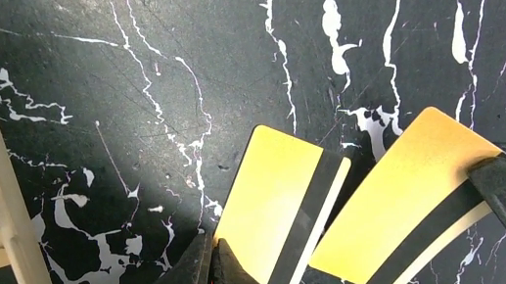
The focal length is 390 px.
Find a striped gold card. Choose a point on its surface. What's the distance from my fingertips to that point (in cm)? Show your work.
Where the fingertips would meet: pixel (211, 245), depth: about 14.9 cm
Striped gold card: pixel (415, 201), depth: about 16.9 cm
Ahead = object depth - fingertip depth = 16.9 - 14.9 = 2.0 cm
Right of the fingertips: about 9.0 cm
Down from the fingertips: about -1.7 cm
Straight-line distance = sqrt(ahead^2 + right^2 + down^2) = sqrt(2.0^2 + 9.0^2 + (-1.7)^2) = 9.4 cm
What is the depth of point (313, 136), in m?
0.156
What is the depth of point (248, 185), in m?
0.150
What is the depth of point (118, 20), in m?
0.111
